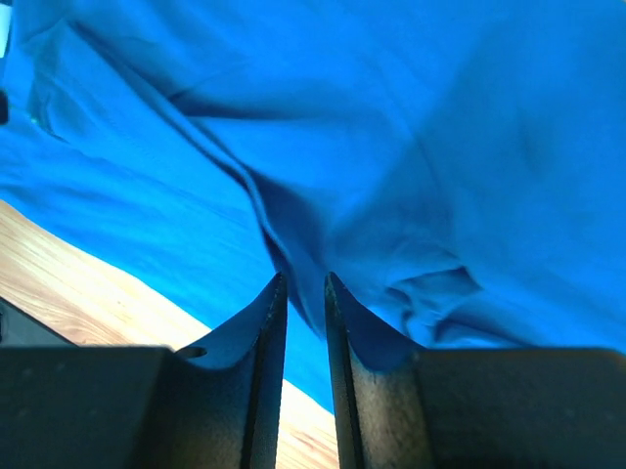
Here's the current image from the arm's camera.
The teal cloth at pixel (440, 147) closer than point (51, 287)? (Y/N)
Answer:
Y
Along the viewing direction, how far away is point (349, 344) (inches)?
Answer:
about 3.2 inches
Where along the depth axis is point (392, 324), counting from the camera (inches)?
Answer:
about 6.6 inches
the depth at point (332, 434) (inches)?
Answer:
about 9.6 inches
